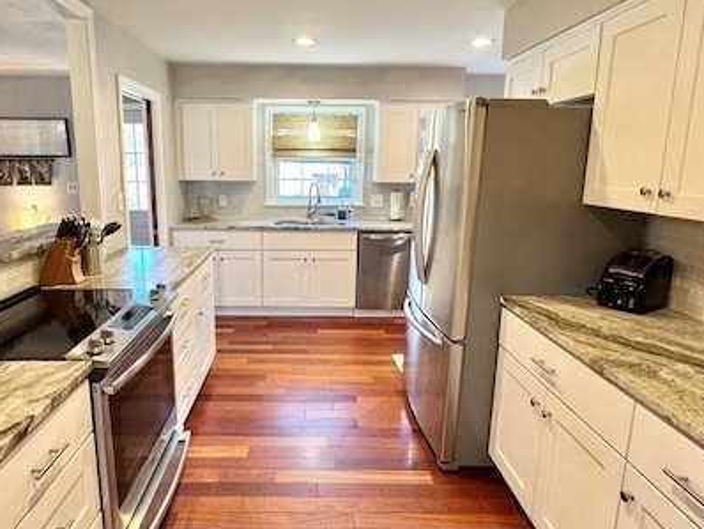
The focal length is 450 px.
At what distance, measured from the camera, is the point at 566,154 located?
2022 millimetres

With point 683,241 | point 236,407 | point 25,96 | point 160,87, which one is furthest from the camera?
point 25,96

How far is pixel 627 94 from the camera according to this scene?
1.80 meters

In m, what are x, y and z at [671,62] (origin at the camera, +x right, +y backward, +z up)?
(1.03, -1.58, 0.66)

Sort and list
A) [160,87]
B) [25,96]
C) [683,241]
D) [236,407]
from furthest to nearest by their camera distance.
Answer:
1. [25,96]
2. [160,87]
3. [236,407]
4. [683,241]

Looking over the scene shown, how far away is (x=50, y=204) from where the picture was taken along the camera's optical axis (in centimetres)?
489

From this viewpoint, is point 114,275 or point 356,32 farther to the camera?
point 356,32

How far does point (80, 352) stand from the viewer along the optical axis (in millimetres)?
1288

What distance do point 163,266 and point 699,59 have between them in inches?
96.0

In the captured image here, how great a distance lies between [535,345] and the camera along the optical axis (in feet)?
6.09

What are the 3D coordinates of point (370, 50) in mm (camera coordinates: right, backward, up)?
(128, -3715, 1766)

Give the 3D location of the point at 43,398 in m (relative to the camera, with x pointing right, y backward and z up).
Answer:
(-0.77, -1.06, -0.33)

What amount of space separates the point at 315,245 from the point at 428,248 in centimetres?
204

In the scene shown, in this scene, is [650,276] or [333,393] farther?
[333,393]

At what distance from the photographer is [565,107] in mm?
2160

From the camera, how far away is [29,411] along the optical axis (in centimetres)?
100

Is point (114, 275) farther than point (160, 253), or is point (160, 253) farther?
point (160, 253)

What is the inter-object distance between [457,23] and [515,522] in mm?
2835

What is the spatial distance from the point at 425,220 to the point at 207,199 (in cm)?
300

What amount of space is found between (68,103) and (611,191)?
207 inches

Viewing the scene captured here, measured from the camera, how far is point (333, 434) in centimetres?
255

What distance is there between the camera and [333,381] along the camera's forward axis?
317 cm

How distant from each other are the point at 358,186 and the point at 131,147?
2.49 metres
